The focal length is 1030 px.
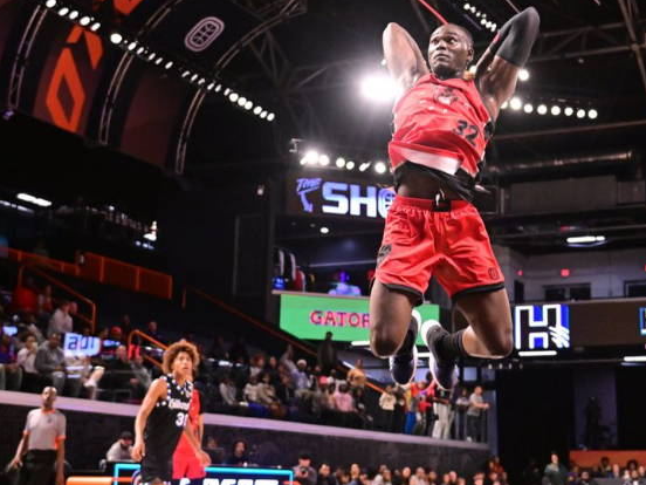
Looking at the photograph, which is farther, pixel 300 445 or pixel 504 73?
pixel 300 445

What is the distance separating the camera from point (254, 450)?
16.3 metres

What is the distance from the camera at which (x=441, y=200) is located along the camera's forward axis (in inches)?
193

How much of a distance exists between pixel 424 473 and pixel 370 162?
29.4 feet

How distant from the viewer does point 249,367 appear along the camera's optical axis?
1837cm

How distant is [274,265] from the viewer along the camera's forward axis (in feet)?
87.8

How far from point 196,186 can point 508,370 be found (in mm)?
10272

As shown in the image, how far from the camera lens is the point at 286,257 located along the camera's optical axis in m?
27.6

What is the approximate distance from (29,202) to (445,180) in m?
22.4

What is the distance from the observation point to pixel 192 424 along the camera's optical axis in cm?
997

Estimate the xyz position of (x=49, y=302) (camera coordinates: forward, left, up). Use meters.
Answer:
(17.94, 4.67, -1.03)

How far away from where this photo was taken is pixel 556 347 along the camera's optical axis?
22749 millimetres

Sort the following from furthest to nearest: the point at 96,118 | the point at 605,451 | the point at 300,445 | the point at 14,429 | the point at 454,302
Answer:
the point at 605,451, the point at 96,118, the point at 300,445, the point at 14,429, the point at 454,302

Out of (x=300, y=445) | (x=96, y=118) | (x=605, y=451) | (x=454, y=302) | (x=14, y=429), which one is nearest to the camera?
(x=454, y=302)

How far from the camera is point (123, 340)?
18.5 m

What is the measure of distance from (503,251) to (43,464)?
1911 cm

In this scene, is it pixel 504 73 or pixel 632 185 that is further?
pixel 632 185

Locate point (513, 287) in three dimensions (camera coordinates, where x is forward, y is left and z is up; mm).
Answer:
(29219, -5434, -1289)

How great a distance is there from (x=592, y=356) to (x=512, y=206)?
193 inches

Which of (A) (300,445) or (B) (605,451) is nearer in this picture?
(A) (300,445)

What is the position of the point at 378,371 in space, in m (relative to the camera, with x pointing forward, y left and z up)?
(30.35, -1.64, -3.80)

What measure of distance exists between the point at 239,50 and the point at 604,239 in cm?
1139

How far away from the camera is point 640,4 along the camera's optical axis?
21.4 metres
